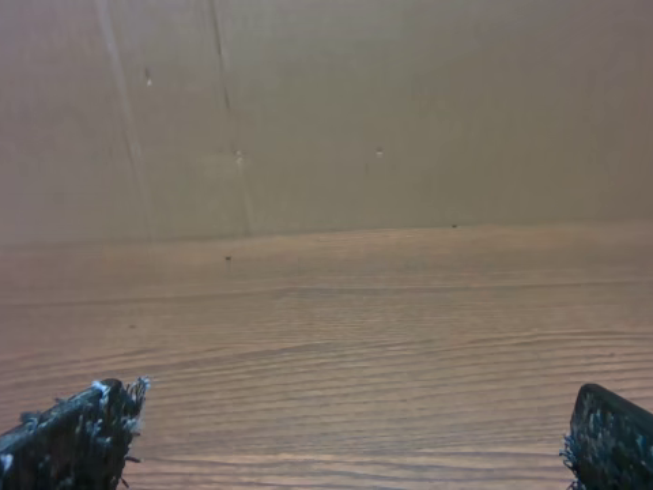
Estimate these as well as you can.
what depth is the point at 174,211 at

The depth is 66.1 cm.

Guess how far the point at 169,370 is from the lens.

Maybe 40.3 cm.

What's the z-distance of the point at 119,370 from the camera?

I'd say 41.1 cm.

